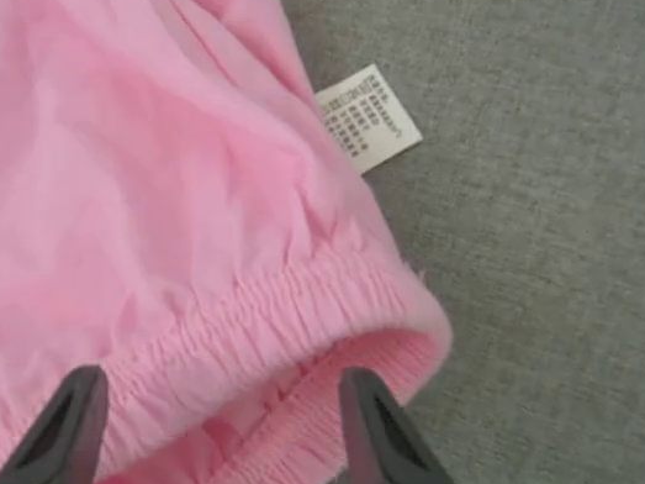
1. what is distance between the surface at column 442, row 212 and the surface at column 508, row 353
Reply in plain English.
Around 38 mm.
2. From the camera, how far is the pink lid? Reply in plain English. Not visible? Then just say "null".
null
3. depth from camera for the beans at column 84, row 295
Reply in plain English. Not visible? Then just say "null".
null
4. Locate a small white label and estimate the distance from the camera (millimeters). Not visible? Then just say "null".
column 370, row 119, 169 mm
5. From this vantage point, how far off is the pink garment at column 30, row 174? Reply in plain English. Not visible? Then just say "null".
I'd say 161 mm.
